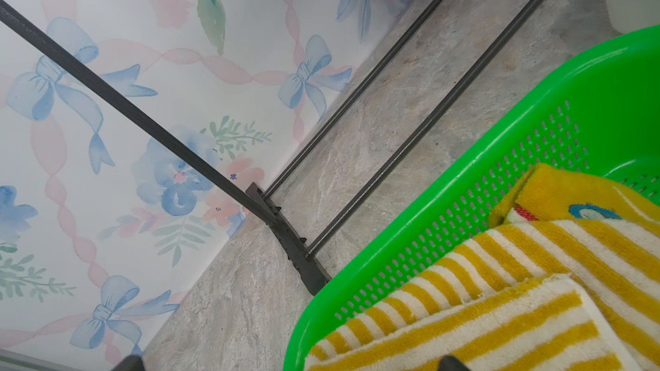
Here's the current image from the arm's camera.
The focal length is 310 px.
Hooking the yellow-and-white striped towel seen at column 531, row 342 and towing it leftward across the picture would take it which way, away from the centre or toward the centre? Toward the centre
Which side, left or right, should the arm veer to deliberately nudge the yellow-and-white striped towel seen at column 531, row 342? Right
